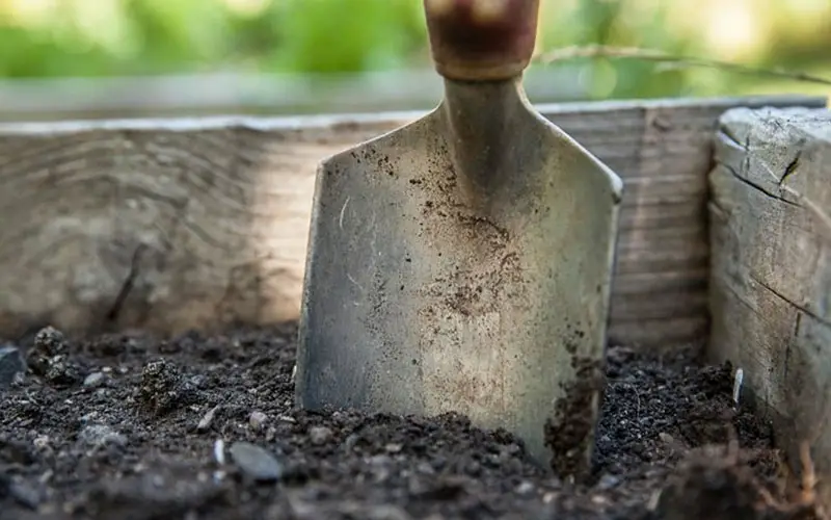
**Question:** Distance between the trowel blade @ (461, 284) and the small rock in soil @ (256, 462) please
Answer in a sentence.
**Answer:** They're about 8.4 centimeters apart.

**Question:** Can you estimate how wide the trowel blade actually is? Tell me briefly.
**Answer:** 8.8 centimeters

**Question:** Could you tell me how long the small rock in soil @ (256, 462) is in the real world? Tell me briefly.
**Answer:** Around 1.4 centimeters long.

